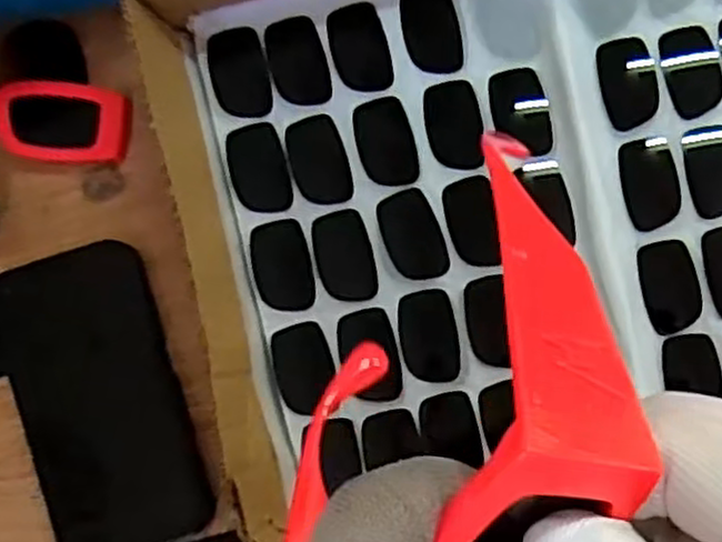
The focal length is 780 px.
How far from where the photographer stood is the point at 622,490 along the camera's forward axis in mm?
154

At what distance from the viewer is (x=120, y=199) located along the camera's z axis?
490 millimetres

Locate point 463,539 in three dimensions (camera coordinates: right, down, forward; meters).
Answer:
(0.021, 0.054, 0.154)

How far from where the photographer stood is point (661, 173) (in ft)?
1.325

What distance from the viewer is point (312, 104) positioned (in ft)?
1.495

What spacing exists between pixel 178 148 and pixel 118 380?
13.6 cm

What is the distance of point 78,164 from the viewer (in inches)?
19.67

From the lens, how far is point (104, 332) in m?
0.476

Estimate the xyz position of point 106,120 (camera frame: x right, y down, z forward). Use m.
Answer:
(-0.133, -0.081, 0.485)

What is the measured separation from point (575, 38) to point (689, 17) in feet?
0.211

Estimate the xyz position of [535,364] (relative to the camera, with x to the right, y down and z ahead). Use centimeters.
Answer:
(3.6, 1.9, 15.5)

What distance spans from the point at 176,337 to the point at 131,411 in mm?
46

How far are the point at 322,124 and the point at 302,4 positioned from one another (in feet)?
0.227

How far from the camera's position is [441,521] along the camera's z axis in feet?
0.507

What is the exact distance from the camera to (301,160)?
1.488 feet

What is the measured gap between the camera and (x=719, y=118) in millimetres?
400
